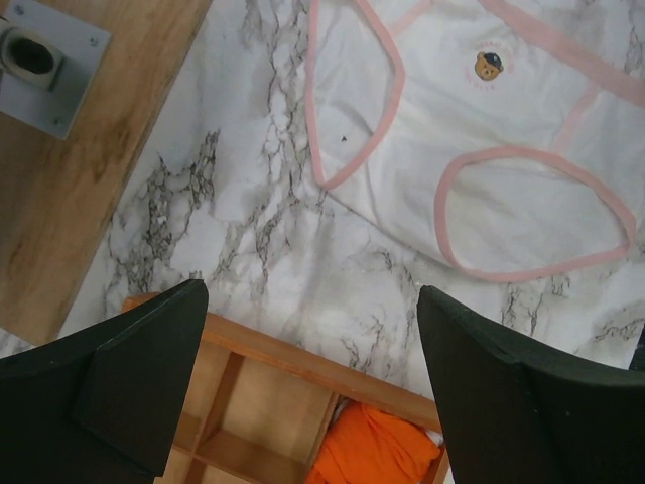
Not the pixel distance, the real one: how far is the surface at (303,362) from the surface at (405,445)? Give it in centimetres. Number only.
9.1
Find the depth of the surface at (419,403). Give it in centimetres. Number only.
29.6
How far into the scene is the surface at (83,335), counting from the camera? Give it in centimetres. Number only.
9.2
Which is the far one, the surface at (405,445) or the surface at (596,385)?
surface at (405,445)
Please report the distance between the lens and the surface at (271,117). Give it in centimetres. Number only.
33.4
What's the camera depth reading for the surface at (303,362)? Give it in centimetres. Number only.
29.5
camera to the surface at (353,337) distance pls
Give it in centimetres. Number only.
32.4
